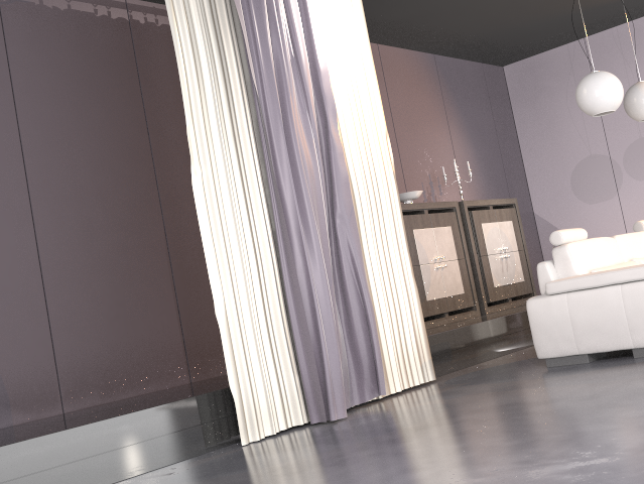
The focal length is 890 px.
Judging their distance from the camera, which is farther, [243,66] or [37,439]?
[243,66]

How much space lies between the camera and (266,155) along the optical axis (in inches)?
199

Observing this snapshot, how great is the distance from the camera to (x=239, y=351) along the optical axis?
187 inches

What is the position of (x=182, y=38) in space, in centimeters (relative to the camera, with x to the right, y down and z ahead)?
(-77, -112, 489)

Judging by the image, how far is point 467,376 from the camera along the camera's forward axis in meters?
6.08

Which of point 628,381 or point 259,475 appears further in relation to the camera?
point 628,381

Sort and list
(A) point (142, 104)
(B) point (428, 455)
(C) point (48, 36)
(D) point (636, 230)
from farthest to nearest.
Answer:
1. (D) point (636, 230)
2. (A) point (142, 104)
3. (C) point (48, 36)
4. (B) point (428, 455)

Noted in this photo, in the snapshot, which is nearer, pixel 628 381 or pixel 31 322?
pixel 628 381

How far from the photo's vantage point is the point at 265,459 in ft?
13.4

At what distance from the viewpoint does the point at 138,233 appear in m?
5.87

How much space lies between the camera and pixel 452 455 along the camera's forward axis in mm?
3374

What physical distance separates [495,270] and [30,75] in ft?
15.7

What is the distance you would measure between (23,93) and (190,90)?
4.01 ft

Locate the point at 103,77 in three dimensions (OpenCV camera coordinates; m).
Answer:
(-1.46, -1.10, 5.89)

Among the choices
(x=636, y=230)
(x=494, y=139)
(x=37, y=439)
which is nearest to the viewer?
(x=37, y=439)

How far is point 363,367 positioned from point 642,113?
2950 mm

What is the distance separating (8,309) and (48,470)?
139 centimetres

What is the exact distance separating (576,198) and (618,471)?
7622 mm

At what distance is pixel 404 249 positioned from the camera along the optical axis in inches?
242

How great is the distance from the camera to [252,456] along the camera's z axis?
4262mm

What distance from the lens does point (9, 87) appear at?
533 centimetres

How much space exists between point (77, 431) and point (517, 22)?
6.24 metres

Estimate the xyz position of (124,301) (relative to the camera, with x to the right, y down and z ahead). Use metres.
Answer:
(-1.26, 0.38, 5.68)
